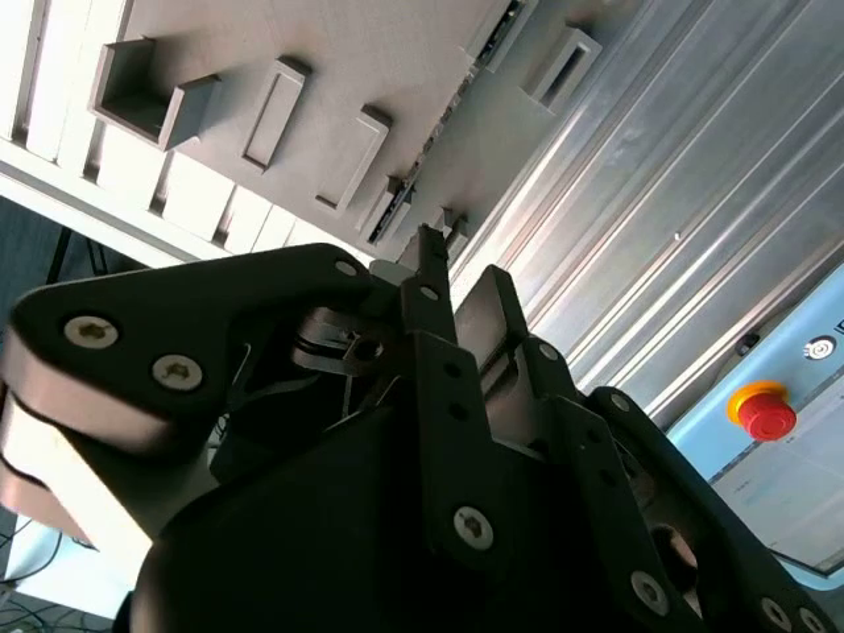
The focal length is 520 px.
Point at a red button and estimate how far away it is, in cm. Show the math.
Location: (766, 416)
Opposite edges: (748, 399), (784, 435)
Apparent size = sqrt((784 - 748)**2 + (435 - 399)**2) = 51 px
Real size ~ 3.0 cm
Depth = focal length * real size / apparent size = 520 * 3.0 / 51 = 30.6 cm
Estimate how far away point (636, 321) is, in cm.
34.0
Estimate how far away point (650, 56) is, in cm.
25.9
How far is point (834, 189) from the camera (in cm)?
29.1
